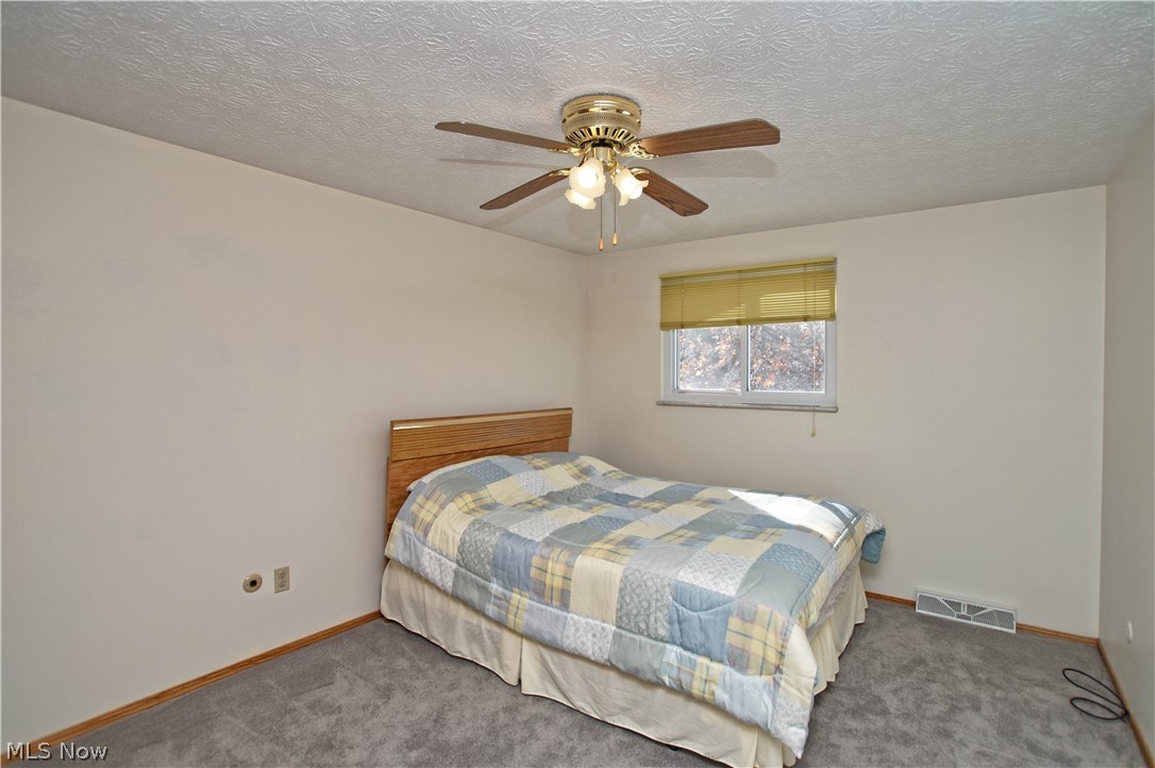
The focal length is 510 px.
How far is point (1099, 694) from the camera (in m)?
2.227
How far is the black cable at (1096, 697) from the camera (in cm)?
224.4
